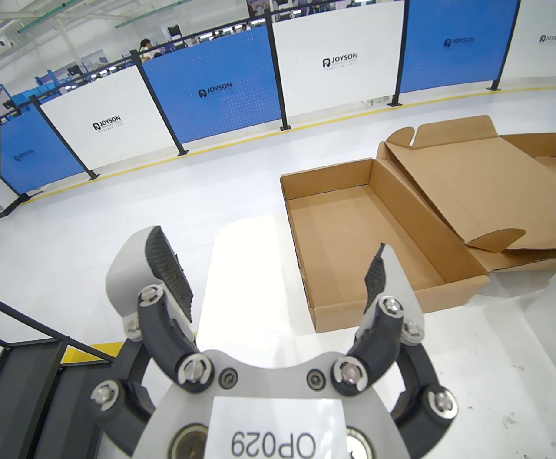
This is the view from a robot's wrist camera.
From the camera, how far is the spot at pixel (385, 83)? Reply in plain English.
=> It's roughly 247 cm from the lens.
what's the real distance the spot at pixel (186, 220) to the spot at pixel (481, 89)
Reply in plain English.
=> I'd say 408 cm.
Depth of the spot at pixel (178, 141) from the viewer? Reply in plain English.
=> About 277 cm from the camera.
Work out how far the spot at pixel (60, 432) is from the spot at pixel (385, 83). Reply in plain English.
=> They're about 394 cm apart.
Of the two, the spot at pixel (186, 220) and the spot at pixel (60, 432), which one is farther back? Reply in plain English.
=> The spot at pixel (186, 220) is further.
